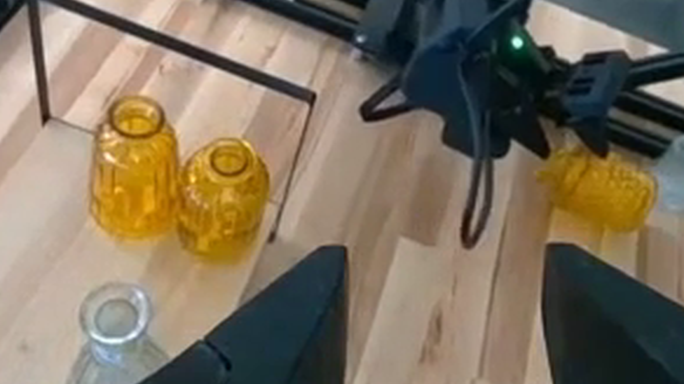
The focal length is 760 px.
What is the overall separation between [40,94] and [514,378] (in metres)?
0.440

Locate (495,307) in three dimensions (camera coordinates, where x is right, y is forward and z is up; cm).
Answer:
(13.2, 64.9, -9.9)

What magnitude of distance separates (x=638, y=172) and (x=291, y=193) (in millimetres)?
322

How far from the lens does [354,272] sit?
0.642m

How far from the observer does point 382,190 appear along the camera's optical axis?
27.31 inches

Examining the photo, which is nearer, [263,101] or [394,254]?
[394,254]

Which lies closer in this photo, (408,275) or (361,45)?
(408,275)

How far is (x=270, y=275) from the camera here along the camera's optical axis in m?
0.625

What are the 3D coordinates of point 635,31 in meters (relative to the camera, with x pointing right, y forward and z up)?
(0.889, 2.214, 0.484)

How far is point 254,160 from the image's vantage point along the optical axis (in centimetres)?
51.5

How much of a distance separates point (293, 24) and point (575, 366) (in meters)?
0.726

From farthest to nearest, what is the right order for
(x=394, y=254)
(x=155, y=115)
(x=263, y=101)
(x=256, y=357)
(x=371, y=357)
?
(x=263, y=101) > (x=394, y=254) > (x=371, y=357) > (x=155, y=115) > (x=256, y=357)

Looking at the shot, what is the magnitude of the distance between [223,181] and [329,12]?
339 mm

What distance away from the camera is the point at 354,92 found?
753mm

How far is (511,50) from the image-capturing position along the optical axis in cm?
57.8

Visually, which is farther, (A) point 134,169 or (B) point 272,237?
(B) point 272,237

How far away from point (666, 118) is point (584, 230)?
18.8 centimetres

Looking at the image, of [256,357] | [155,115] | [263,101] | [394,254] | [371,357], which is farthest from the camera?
[263,101]

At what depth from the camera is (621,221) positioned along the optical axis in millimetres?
701

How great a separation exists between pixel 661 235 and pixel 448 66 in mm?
362

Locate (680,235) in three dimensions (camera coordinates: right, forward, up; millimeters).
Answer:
(335, 734, -43)

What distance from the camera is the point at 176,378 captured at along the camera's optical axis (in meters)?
0.069

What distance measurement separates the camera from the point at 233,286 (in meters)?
0.564
